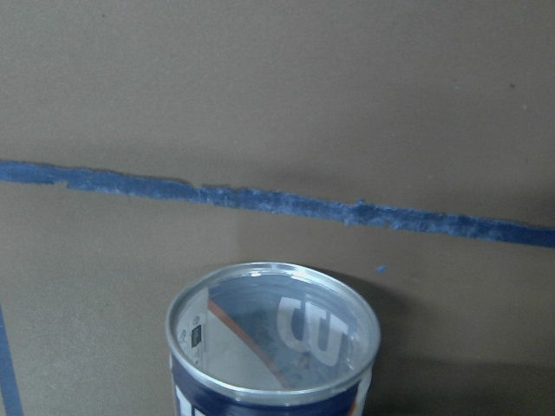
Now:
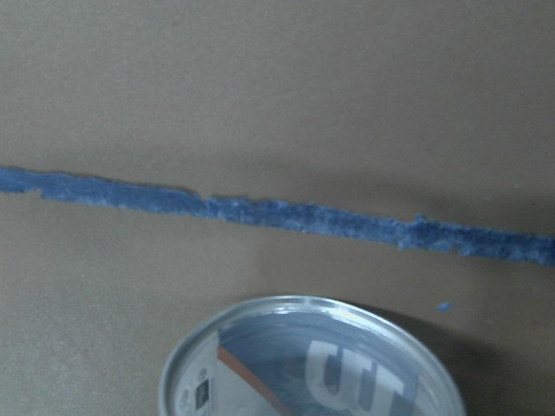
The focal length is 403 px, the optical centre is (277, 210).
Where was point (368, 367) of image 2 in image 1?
[324, 316]
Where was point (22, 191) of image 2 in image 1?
[52, 182]
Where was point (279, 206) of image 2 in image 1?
[254, 193]
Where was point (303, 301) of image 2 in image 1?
[272, 266]
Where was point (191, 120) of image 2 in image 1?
[185, 127]
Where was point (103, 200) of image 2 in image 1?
[117, 189]
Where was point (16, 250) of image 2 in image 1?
[45, 229]
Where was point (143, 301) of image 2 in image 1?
[148, 268]
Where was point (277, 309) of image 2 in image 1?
[252, 272]
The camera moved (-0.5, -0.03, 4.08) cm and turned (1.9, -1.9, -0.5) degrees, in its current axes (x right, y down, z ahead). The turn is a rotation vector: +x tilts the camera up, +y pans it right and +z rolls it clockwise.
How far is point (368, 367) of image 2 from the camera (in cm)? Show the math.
Match in image 1: (324, 316)
Lens distortion: small
Without the rotation = (324, 316) rotated by (-1.9, 1.9, 0.5) degrees = (337, 331)
Shift in y = 331 - 367 = -36 px
Pixels from centre = 331 - 210 = 121 px
Depth = (focal length * move down - pixels from centre * move ahead) / shift = (403 * (-0.03) - 121 * 4.08) / (-36) = (-12.09 - 493.68) / (-36) = -505.77 / (-36) = 14.0 cm
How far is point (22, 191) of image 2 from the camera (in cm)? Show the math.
Match in image 1: (52, 182)
Lens distortion: small
Without the rotation = (52, 182) rotated by (-1.9, 1.9, 0.5) degrees = (70, 194)
Shift in x = 70 - 22 = 48 px
Pixels from centre = 70 - 277 = -207 px
Depth = (focal length * move right - pixels from centre * move ahead) / shift = (403 * (-0.5) - (-207) * 4.08) / 48 = (-201.5 - (-844.56)) / 48 = 643.06 / 48 = 13.4 cm
